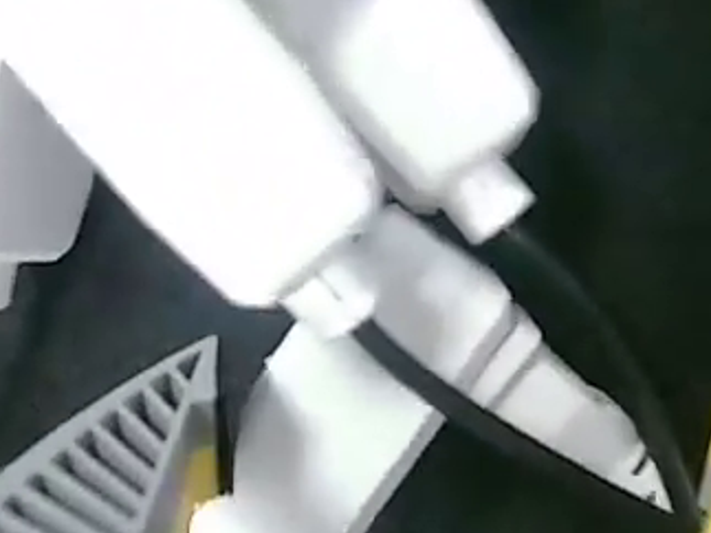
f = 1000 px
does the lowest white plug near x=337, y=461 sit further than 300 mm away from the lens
Nope
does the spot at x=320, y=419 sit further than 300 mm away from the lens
Nope
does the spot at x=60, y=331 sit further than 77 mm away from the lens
Yep
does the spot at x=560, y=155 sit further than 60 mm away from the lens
Yep
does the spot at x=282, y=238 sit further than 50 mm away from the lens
Yep
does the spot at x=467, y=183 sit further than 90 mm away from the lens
Yep
